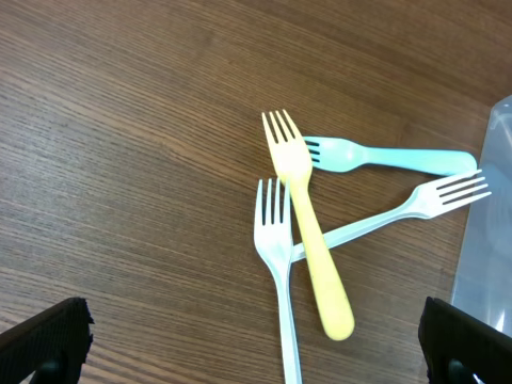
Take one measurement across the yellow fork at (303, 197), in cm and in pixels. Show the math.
Physical size ≈ 16.1 cm
Edge pixels: (277, 111), (346, 338)
Size in pixels = √((346 - 277)² + (338 - 111)²) = 237 px
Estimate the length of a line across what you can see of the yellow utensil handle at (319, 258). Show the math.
Physical size ≈ 10.3 cm
Edge pixels: (300, 188), (343, 339)
Size in pixels = √((343 - 300)² + (339 - 188)²) = 157 px
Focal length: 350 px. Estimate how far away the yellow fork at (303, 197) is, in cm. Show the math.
Depth = focal length · physical size / size in pixels = 350 · 16.1 / 237 = 23.8 cm
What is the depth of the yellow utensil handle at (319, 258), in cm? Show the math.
Depth = focal length · physical size / size in pixels = 350 · 10.3 / 157 = 23.0 cm
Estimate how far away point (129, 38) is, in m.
0.24
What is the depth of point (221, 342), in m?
0.22
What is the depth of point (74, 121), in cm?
22.2
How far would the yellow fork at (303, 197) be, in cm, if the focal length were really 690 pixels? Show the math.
Depth = focal length · physical size / size in pixels = 690 · 16.1 / 237 = 46.9 cm
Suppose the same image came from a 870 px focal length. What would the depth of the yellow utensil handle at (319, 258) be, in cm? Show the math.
Depth = focal length · physical size / size in pixels = 870 · 10.3 / 157 = 57.1 cm
